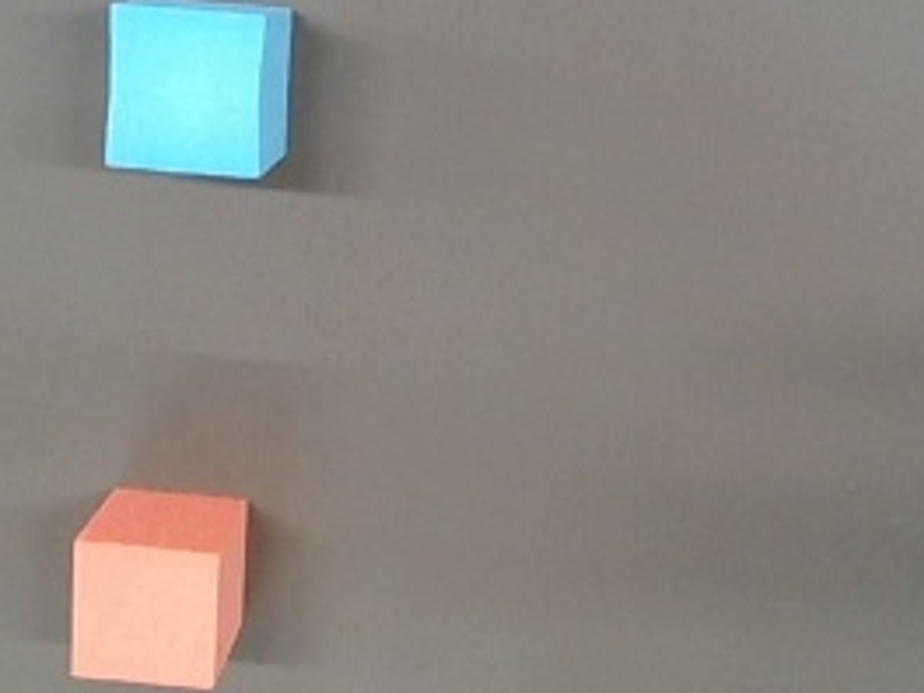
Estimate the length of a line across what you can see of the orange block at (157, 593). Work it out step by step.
Actual size ≈ 8.3 cm
Edges: (150, 683), (167, 491)
Size in pixels = √((167 - 150)² + (683 - 491)²) = 193 px
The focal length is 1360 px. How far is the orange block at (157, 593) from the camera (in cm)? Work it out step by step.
Distance from the camera = focal length · actual size / size in pixels = 1360 · 8.3 / 193 = 58.5 cm
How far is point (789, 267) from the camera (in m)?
0.59
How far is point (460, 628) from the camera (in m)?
0.63
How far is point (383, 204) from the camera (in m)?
0.58
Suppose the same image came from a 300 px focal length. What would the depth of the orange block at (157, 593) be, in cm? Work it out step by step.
Distance from the camera = focal length · actual size / size in pixels = 300 · 8.3 / 193 = 12.9 cm
